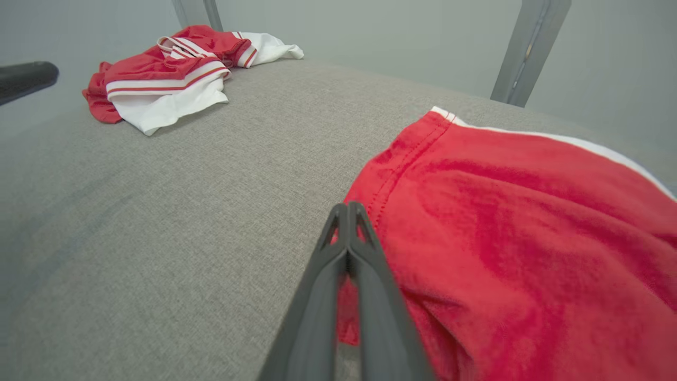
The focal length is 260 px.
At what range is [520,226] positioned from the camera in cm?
10.4

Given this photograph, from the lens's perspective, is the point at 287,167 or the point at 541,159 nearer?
the point at 541,159

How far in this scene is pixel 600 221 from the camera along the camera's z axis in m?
0.095

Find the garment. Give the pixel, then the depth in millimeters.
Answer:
[529, 228], 102 millimeters

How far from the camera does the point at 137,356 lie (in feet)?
0.423

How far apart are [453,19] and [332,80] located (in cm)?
37.6

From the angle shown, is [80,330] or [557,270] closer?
[557,270]

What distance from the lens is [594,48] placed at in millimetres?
431

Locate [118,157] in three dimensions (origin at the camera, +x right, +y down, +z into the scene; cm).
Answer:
(-21.1, -3.1, 24.5)

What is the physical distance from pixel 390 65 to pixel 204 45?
18.26 inches

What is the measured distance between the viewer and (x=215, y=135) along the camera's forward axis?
10.04 inches

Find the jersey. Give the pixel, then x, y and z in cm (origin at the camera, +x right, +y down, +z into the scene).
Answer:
(174, 79), at (-19.3, -13.1, 30.4)

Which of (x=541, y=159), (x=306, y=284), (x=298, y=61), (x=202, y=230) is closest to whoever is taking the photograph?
(x=306, y=284)

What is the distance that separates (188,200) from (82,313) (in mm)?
91

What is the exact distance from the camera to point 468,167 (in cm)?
13.0

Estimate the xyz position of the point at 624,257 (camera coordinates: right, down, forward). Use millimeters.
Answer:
(103, 24, 88)

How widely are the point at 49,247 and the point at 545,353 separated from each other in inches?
11.83

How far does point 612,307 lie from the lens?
81mm

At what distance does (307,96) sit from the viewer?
1.011ft
